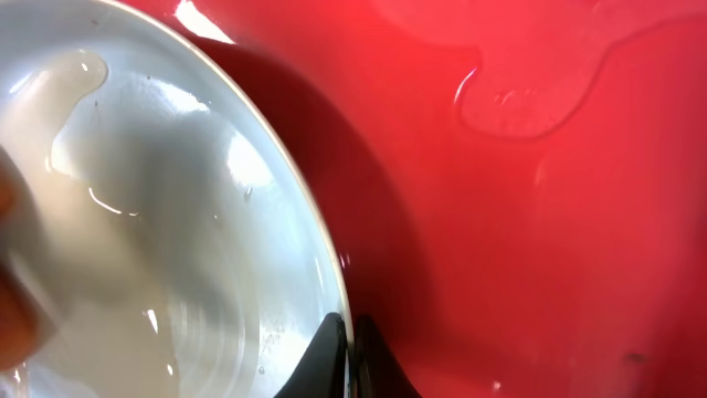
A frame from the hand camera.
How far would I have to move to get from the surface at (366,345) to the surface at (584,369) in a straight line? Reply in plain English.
They're about 5.3 cm apart.
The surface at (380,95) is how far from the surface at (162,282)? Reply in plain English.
8.9 cm
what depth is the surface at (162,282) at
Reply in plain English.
11.4 cm from the camera.
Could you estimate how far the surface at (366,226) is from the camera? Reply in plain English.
It's roughly 9.3 cm from the lens.
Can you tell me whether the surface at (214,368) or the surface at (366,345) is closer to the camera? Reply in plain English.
The surface at (366,345) is closer.
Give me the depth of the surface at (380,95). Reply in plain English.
About 8.8 cm from the camera.
